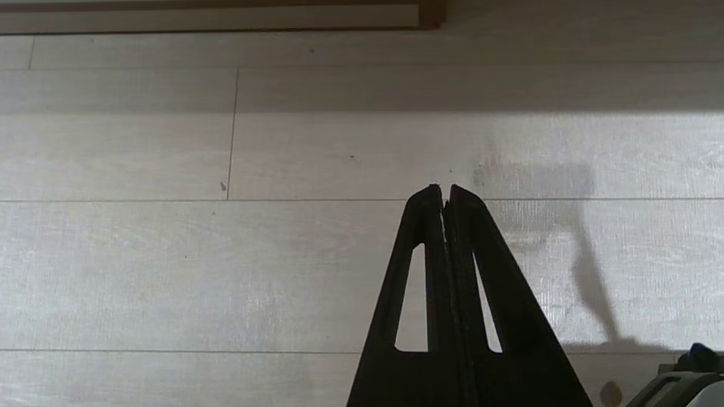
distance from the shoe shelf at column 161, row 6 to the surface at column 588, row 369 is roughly 717 millimetres
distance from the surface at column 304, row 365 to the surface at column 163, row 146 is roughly 354 millimetres
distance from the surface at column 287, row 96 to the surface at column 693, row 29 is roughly 572 millimetres
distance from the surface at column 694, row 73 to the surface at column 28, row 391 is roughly 968 millimetres
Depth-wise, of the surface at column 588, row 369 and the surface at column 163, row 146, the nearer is the surface at column 588, row 369.
